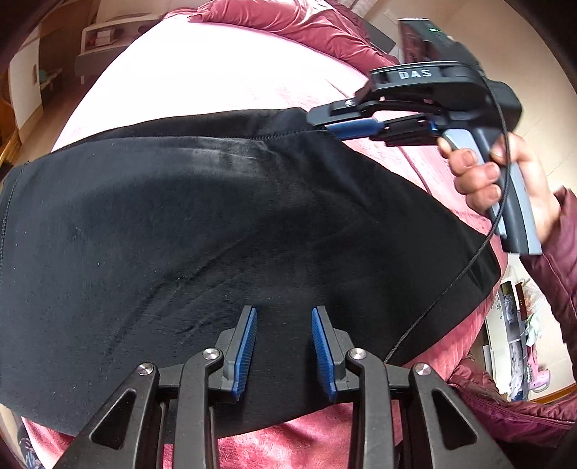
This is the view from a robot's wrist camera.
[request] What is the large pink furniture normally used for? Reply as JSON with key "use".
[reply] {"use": "sleeping"}
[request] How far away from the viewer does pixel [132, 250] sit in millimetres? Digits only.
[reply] 120
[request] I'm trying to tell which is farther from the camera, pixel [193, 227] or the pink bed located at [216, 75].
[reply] pink bed located at [216, 75]
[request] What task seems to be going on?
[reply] Someone seems to be folding or spreading out a black garment on a bed using hand-held grippers.
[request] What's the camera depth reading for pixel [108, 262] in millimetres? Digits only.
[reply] 110
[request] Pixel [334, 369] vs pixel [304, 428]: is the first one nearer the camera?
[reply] yes
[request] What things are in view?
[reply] black garment, pink bedding, hand-held grippers, a hand, cable
